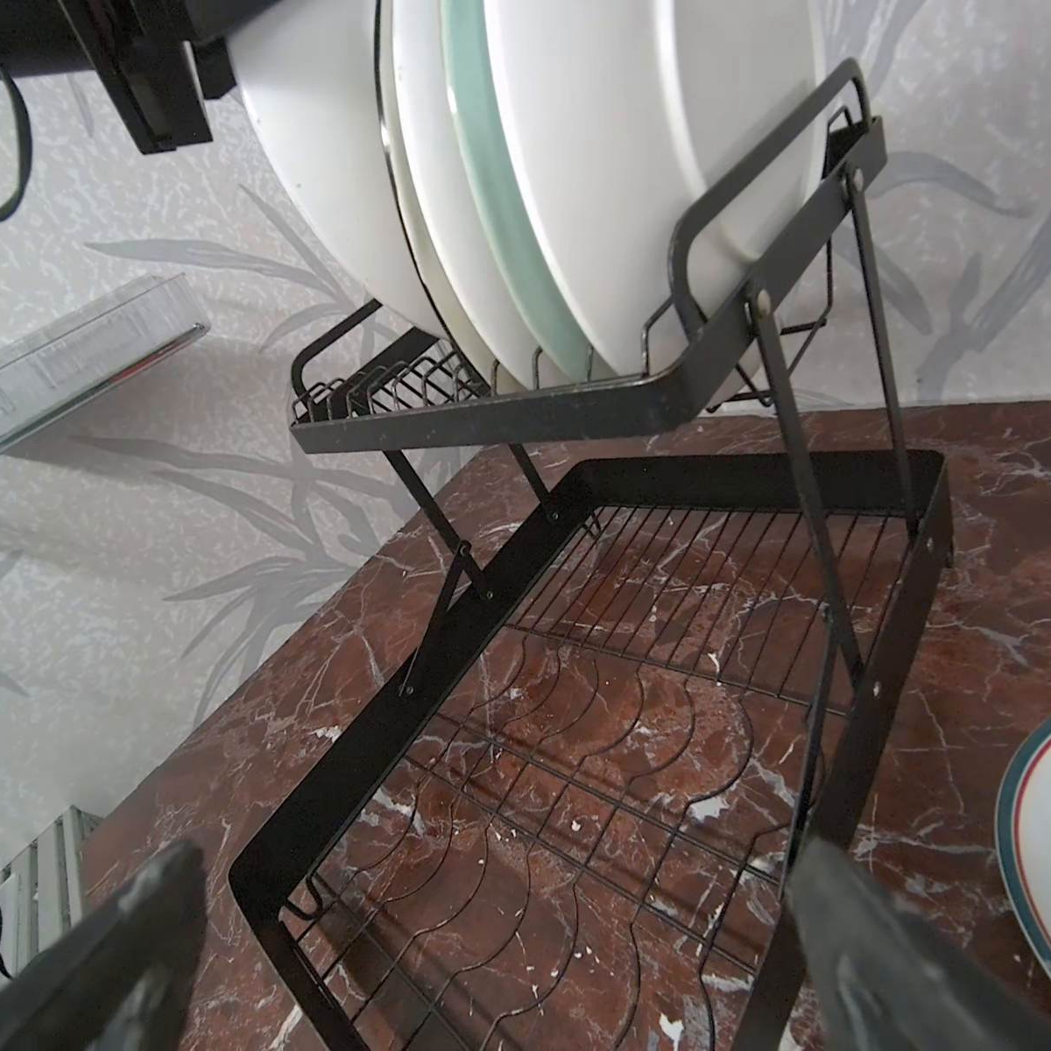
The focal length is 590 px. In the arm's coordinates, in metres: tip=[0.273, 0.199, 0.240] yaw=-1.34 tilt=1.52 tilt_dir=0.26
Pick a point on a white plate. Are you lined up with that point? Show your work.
White plate: pixel (640, 89)
Where the gripper would land if it went straight down: below the picture
Error right in the picture ≈ 0.083 m
Error up in the picture ≈ 0.137 m
Picture right, in the arm's axes = (cos(yaw), sin(yaw)) = (cos(-1.34), sin(-1.34)) = (0.229, -0.973)
Picture up, in the arm's axes = (-sin(yaw), cos(yaw)) = (0.973, 0.229)
Move = error right × picture right + error up × picture up = 0.083 × (0.229, -0.973) + 0.137 × (0.973, 0.229) = (0.152, -0.049) m
New position = tip + move = (0.273, 0.199) + (0.152, -0.049) = (0.425, 0.150) m
Distance to move = √(0.152² + (-0.049)²) = 0.160 m
Lined up (within 0.02 m)? 0.160 ≥ 0.02, so no
